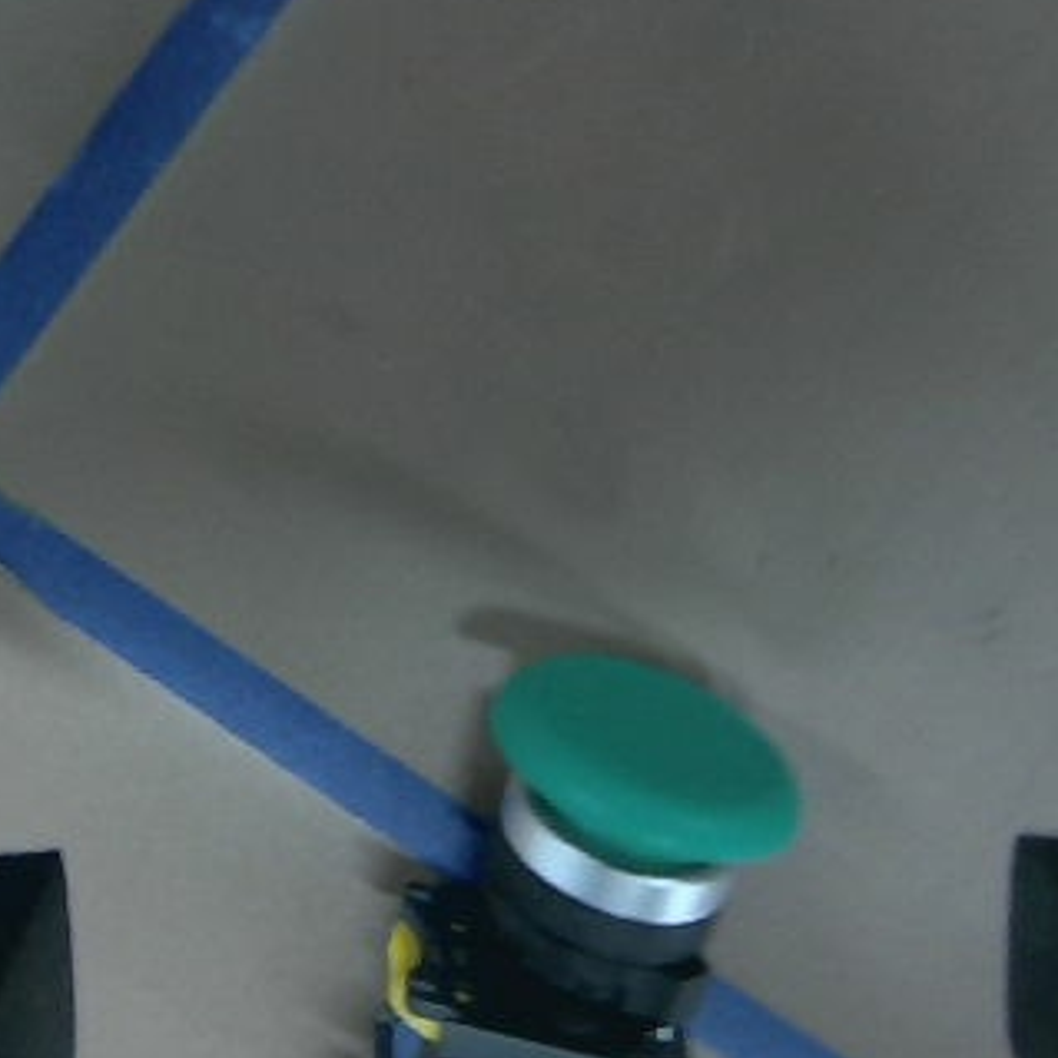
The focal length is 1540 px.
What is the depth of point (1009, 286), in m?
0.183
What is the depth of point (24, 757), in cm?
19.9
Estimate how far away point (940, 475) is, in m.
0.189
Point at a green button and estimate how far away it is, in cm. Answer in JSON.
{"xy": [651, 771], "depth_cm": 19.0}
